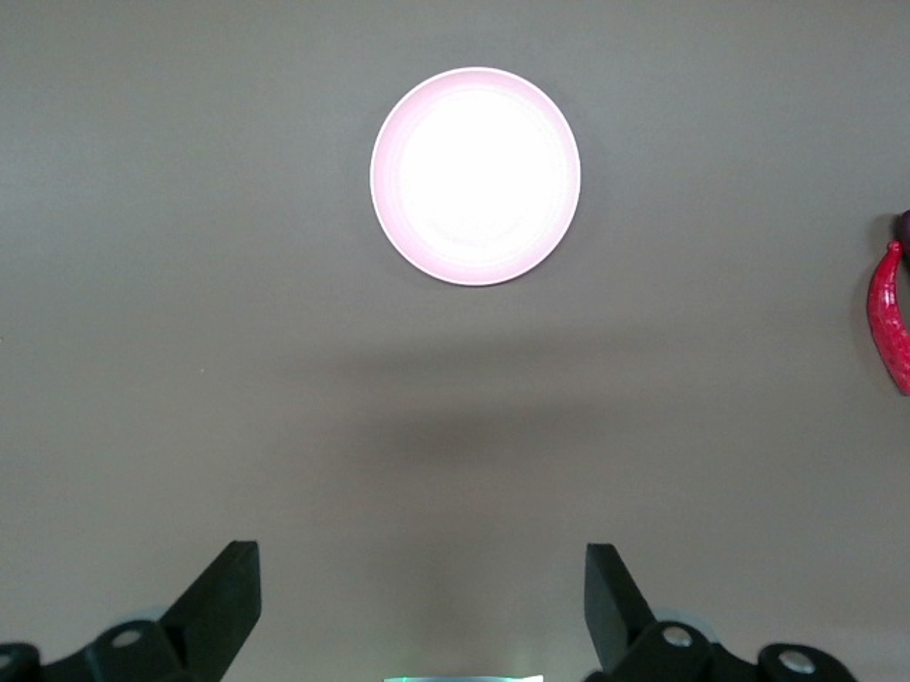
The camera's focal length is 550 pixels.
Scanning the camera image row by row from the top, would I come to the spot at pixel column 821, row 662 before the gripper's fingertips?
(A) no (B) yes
A
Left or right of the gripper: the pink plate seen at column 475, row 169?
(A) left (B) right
B
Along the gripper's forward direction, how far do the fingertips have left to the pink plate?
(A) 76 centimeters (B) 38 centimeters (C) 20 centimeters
B
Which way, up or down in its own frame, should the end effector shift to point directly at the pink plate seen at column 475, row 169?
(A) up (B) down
A
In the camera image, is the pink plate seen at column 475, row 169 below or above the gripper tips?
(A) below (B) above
B
